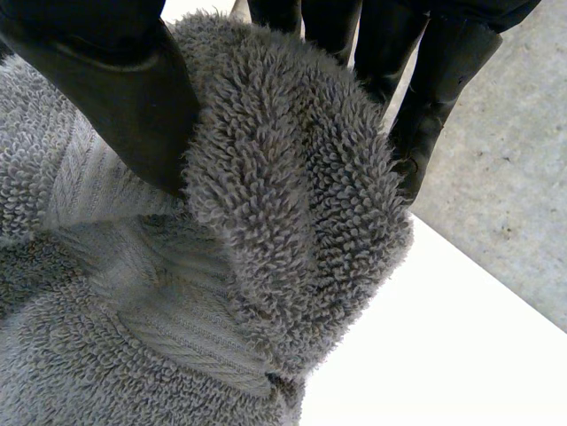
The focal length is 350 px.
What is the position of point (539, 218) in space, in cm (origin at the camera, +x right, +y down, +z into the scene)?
(41.0, 1.4, 54.8)

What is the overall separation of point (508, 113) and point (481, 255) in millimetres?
239

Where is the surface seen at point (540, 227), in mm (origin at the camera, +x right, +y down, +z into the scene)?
(413, 28, 548)

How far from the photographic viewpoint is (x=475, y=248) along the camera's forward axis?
1.980 ft

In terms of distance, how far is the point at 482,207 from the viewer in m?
0.593

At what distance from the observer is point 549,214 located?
54.0 centimetres

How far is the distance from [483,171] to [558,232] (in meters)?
0.143

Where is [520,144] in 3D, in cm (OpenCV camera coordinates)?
(38.4, -10.5, 55.3)

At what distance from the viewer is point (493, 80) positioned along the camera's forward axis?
0.566 metres

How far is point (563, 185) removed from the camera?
527 mm

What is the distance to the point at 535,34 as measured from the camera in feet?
1.738

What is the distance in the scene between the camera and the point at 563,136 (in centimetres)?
52.2

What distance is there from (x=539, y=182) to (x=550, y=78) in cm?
15.7

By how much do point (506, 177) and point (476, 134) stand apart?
8.6 centimetres

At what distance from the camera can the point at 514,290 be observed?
22.63 inches

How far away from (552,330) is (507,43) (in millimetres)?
451

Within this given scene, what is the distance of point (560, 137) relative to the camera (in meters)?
0.524

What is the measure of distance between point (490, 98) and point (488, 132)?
0.055 meters
